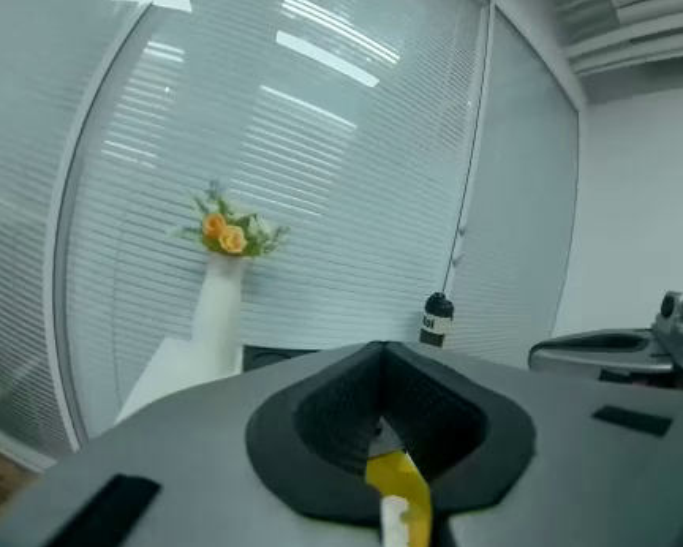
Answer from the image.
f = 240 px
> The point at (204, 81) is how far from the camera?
41.1 cm
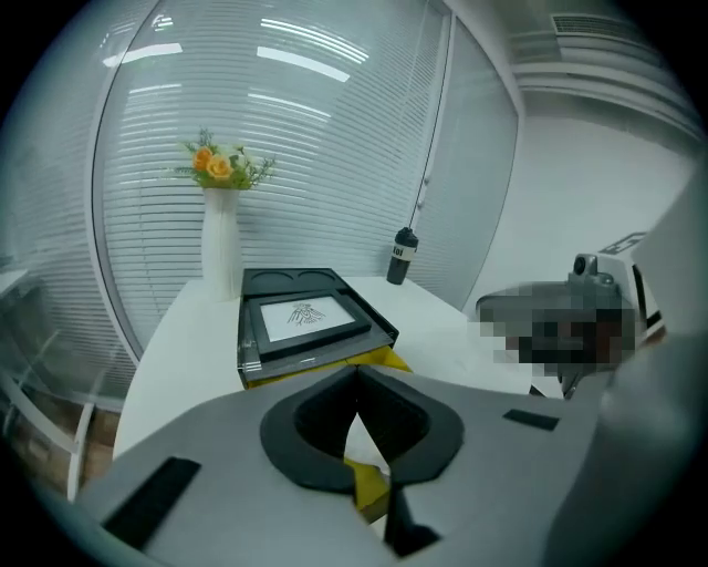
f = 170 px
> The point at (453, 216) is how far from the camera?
78.6 cm
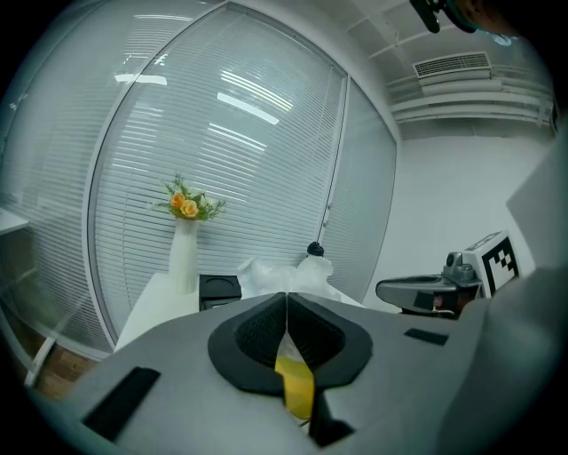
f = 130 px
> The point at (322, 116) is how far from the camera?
65.8 cm
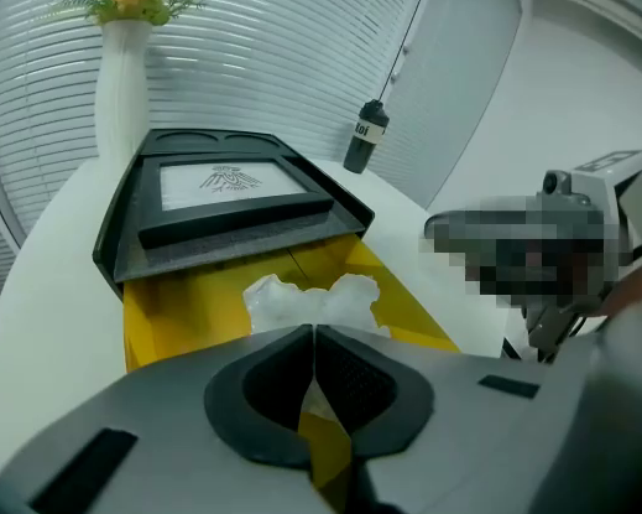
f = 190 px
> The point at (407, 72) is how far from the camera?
41.8 cm
